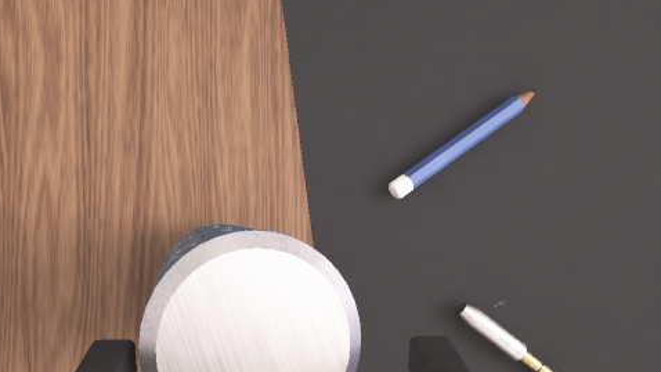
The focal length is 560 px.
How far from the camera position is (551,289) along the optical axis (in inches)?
11.77

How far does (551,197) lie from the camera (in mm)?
302

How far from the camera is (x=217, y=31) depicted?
262mm

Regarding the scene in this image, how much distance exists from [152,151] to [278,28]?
8.4 cm

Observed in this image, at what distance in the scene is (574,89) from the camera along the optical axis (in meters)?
0.309

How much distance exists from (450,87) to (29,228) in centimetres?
21.1

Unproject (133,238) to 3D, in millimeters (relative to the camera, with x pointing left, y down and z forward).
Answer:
(89, 24, 247)

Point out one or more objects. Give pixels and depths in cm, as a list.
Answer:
- plug (506, 343): 28.0 cm
- can (248, 339): 12.6 cm
- pencil (459, 145): 28.1 cm

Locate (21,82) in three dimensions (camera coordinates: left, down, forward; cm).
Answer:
(13.6, -4.6, 23.9)

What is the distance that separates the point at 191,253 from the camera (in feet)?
0.418

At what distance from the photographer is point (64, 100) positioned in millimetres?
243

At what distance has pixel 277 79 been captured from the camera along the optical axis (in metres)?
0.269

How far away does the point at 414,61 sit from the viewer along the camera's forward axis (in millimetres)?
286

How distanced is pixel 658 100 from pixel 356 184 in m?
0.179

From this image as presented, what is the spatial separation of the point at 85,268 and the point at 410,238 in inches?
6.06
